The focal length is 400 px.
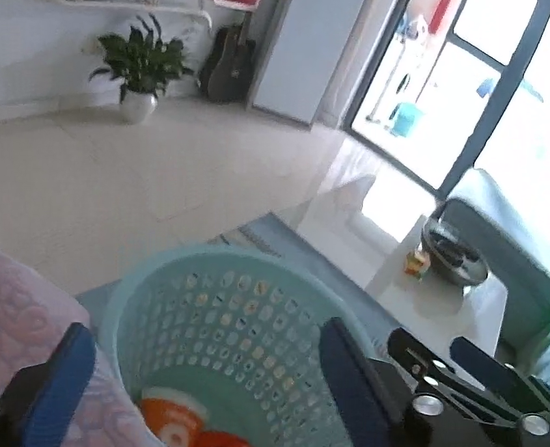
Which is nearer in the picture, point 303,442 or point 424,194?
point 303,442

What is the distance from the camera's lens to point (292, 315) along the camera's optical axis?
44.5 centimetres

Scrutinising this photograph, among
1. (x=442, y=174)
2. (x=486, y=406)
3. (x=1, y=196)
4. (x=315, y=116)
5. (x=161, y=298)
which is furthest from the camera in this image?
(x=442, y=174)

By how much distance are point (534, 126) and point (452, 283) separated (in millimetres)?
2794

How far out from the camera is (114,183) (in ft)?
4.79

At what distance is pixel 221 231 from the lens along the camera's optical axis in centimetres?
149.5

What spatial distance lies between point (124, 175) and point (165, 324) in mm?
1241

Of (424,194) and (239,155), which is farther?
(424,194)

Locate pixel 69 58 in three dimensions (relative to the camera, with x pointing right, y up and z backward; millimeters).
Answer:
(-930, 785, -1580)

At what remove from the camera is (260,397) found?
1.617ft

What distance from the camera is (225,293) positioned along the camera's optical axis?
439 millimetres

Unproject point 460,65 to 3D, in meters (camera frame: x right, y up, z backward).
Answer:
(1.938, 1.571, -3.550)

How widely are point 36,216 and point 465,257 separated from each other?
1.40 meters

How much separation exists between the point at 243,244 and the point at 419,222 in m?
0.76

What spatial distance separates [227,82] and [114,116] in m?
0.86

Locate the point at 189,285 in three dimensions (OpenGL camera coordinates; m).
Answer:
(-0.088, -0.065, -0.409)

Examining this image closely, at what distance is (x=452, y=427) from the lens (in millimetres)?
68

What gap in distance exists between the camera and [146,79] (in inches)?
67.56

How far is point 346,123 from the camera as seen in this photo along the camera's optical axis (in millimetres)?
3113

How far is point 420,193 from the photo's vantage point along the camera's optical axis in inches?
107.98

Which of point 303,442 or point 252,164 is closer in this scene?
point 303,442

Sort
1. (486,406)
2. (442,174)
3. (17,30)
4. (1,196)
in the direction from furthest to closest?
(442,174), (17,30), (1,196), (486,406)

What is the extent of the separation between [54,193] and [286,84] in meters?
1.75
